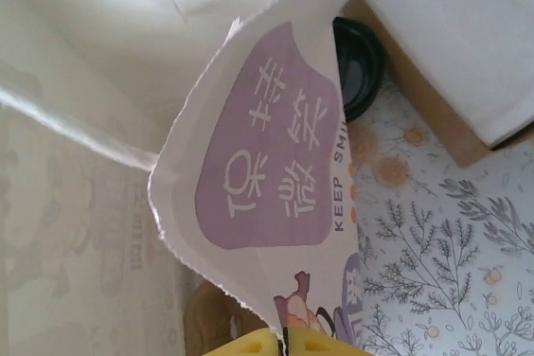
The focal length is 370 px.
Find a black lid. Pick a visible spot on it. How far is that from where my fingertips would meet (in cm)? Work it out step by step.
Where the fingertips would meet: pixel (283, 345), depth ≈ 9.3 cm
Black lid: pixel (361, 52), depth ≈ 30.4 cm
Ahead = object depth - fingertip depth = 30.4 - 9.3 = 21.1 cm
Right of the fingertips ≈ 6.7 cm
Down from the fingertips ≈ -16.1 cm
Total distance = √(ahead² + right² + down²) = √(21.1² + 6.7² + (-16.1)²) = 27.4 cm
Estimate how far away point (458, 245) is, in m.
0.311
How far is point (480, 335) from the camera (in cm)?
30.2
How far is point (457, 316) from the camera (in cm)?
30.6
